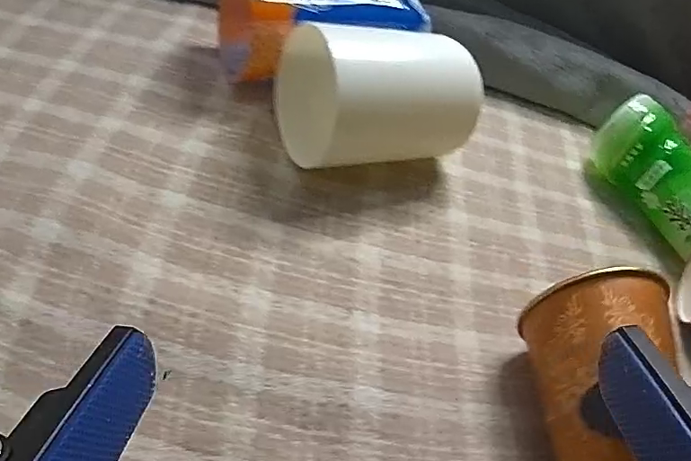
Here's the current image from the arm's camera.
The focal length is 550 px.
[request] Compared to 15 cm, is the white cup wider? Return JSON.
[reply] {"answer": false}
[request] Roughly how long would you say the white cup is? [cm] Return JSON.
[reply] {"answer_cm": 11.3}
[request] Which is farther out, the white cup or the green bottle? Return JSON.
[reply] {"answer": "green bottle"}
